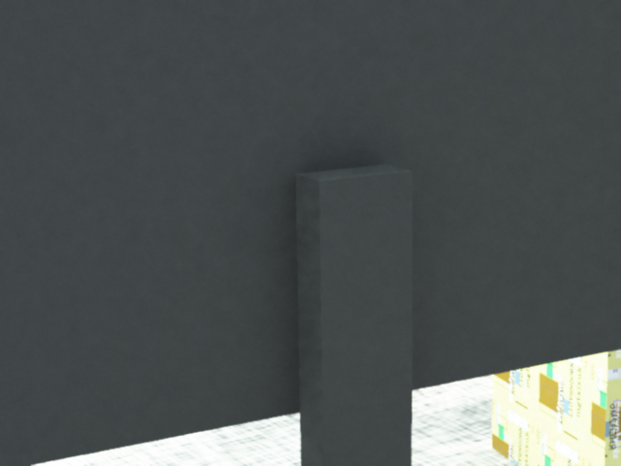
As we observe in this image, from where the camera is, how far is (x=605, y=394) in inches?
37.71

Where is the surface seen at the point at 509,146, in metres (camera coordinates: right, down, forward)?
(0.112, -0.049, 0.799)

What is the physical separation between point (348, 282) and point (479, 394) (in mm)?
548

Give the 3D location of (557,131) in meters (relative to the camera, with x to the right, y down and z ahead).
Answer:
(0.141, -0.058, 0.814)

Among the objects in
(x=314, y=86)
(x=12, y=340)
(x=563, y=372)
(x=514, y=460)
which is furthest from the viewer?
(x=514, y=460)

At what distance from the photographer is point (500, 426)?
3.633 ft

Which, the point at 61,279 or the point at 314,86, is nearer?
the point at 61,279

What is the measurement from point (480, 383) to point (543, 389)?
0.246 m

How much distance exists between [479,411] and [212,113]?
578mm

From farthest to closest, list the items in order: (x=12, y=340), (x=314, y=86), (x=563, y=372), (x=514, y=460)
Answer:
(x=514, y=460)
(x=563, y=372)
(x=314, y=86)
(x=12, y=340)

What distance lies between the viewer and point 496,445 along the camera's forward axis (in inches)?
43.96

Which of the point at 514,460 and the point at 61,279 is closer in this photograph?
the point at 61,279

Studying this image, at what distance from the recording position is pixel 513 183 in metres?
0.805

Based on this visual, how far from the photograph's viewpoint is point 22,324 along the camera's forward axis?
68.0cm

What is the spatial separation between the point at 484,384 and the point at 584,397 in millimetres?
297

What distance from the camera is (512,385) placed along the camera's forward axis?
1.082 m

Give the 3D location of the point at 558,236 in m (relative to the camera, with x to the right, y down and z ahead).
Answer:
(0.144, 0.002, 0.828)

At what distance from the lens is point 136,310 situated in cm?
70.7

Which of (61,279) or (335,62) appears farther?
(335,62)

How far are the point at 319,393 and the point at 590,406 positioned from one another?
0.305 meters

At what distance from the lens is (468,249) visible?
2.619 ft

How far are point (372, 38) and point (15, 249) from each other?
0.215 metres

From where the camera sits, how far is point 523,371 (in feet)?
3.490
